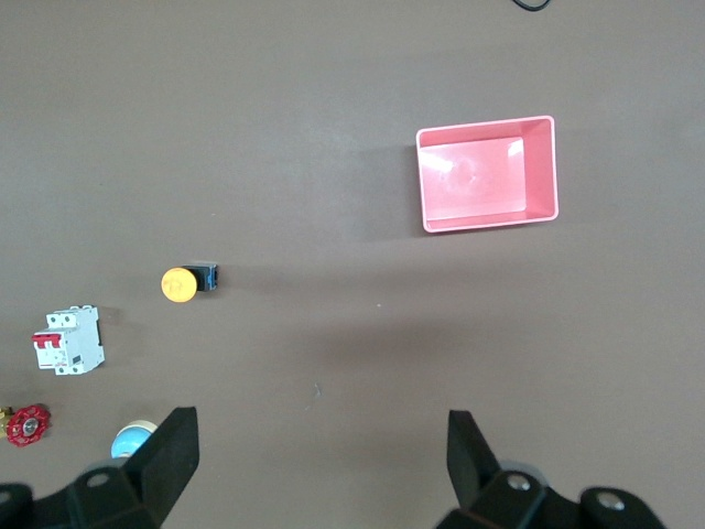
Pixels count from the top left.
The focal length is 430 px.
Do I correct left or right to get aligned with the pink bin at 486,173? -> Right
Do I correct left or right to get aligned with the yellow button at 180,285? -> Left
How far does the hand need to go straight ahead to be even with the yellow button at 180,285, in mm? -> About 300 mm
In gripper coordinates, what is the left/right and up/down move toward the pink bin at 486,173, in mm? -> 173 mm right, then 130 mm up
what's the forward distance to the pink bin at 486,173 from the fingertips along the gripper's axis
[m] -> About 0.368 m
